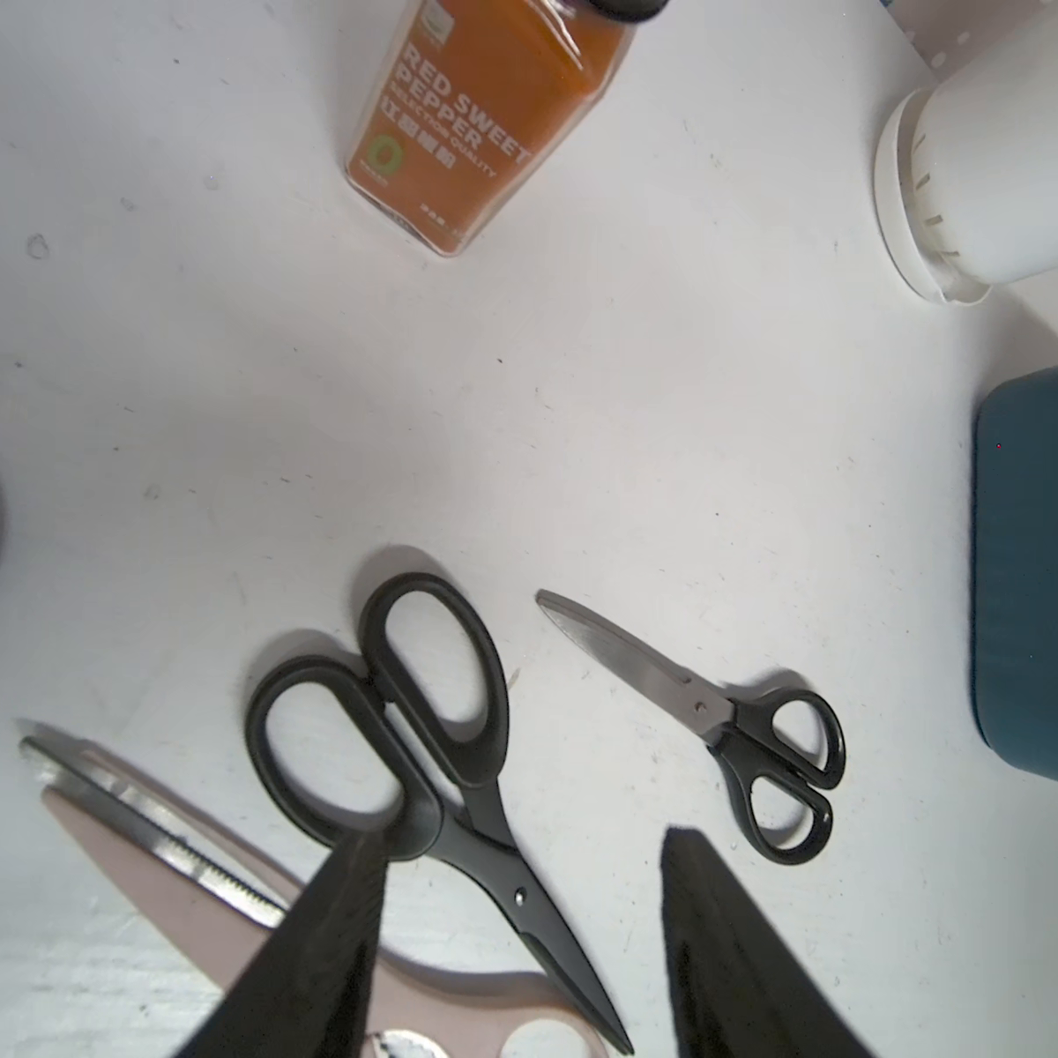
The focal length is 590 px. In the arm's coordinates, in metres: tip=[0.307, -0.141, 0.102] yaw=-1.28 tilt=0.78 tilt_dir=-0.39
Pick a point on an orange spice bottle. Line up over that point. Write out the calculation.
Orange spice bottle: at (496, 71)
Going straight down, the gripper lands at: (368, 740)
Gap right in the image ~ 0.006 m
Gap up in the image ~ 0.145 m
Image right, in the arm's axes = (cos(yaw), sin(yaw)) = (cos(-1.28), sin(-1.28)) = (0.287, -0.958)
Image up, in the arm's axes = (-sin(yaw), cos(yaw)) = (0.958, 0.287)
Move = gap right * image right + gap up * image up = 0.006 * (0.287, -0.958) + 0.145 * (0.958, 0.287) = (0.141, 0.036) m
New position = tip + move = (0.307, -0.141) + (0.141, 0.036) = (0.448, -0.105) m
Distance to move = sqrt(0.141**2 + 0.036**2) = 0.146 m
Already lined up (within 0.02 m)? 0.146 >= 0.02, so no
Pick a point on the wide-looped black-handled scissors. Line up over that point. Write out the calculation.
Wide-looped black-handled scissors: at (467, 839)
Going straight down, the gripper lands at: (368, 740)
Gap right in the image ~ 0.031 m
Gap up in the image ~ -0.031 m
Image right, in the arm's axes = (cos(yaw), sin(yaw)) = (cos(-1.28), sin(-1.28)) = (0.287, -0.958)
Image up, in the arm's axes = (-sin(yaw), cos(yaw)) = (0.958, 0.287)
Move = gap right * image right + gap up * image up = 0.031 * (0.287, -0.958) + (-0.031) * (0.958, 0.287) = (-0.021, -0.039) m
New position = tip + move = (0.307, -0.141) + (-0.021, -0.039) = (0.286, -0.180) m
Distance to move = sqrt((-0.021)**2 + (-0.039)**2) = 0.044 m
Already lined up (within 0.02 m)? 0.044 >= 0.02, so no
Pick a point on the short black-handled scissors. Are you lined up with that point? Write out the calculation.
Short black-handled scissors: at (756, 755)
Going straight down, the gripper lands at: (368, 740)
Gap right in the image ~ 0.158 m
Gap up in the image ~ -0.024 m
Image right, in the arm's axes = (cos(yaw), sin(yaw)) = (cos(-1.28), sin(-1.28)) = (0.287, -0.958)
Image up, in the arm's axes = (-sin(yaw), cos(yaw)) = (0.958, 0.287)
Move = gap right * image right + gap up * image up = 0.158 * (0.287, -0.958) + (-0.024) * (0.958, 0.287) = (0.022, -0.158) m
New position = tip + move = (0.307, -0.141) + (0.022, -0.158) = (0.329, -0.299) m
Distance to move = sqrt(0.022**2 + (-0.158)**2) = 0.160 m
Lined up (within 0.02 m)? 0.160 >= 0.02, so no
